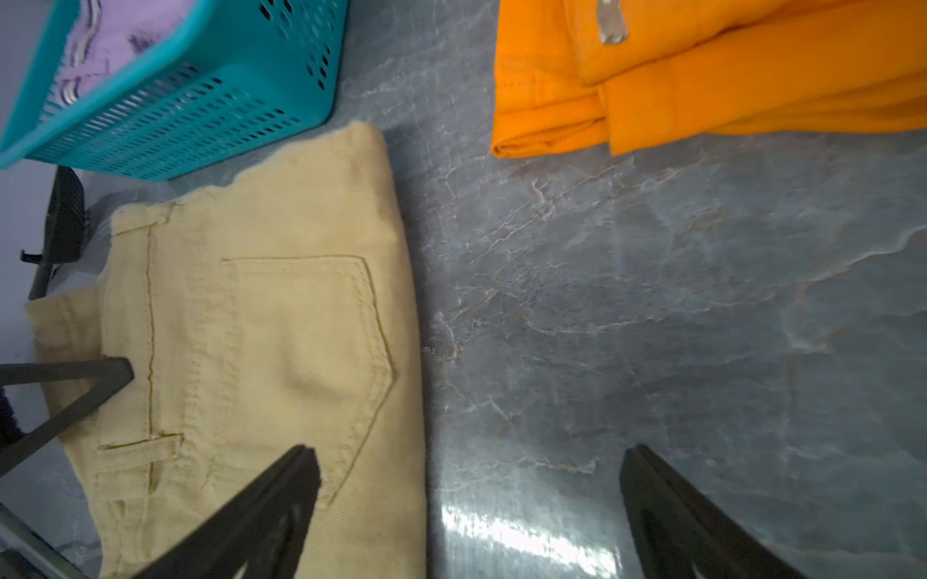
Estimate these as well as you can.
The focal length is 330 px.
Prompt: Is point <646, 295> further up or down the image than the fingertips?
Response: In the image, point <646, 295> appears further up.

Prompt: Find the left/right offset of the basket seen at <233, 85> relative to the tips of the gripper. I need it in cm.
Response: For the basket seen at <233, 85>: 14.6 centimeters to the left.

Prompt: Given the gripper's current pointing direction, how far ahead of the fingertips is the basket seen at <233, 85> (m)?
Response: 0.172 meters forward.

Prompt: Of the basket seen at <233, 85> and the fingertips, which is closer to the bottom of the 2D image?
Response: The fingertips are closer to the bottom edge than the basket seen at <233, 85>.

